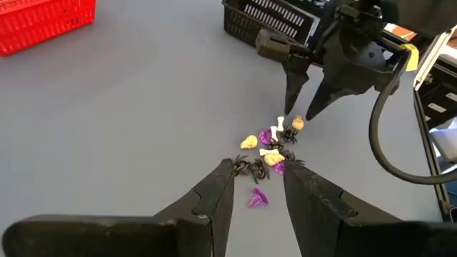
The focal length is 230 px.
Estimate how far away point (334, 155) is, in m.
0.33
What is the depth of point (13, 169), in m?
0.21
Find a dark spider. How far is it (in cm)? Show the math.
Pixel: (240, 163)
Edge pixels: (241, 156), (241, 174)
Apparent span = 174 - 156 = 18 px
Real span ~ 2.3 cm
Depth = focal length * real span / apparent span = 230 * 2.3 / 18 = 29.4 cm
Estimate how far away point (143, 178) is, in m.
0.24
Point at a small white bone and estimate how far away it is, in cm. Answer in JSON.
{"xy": [264, 152], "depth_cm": 29.6}
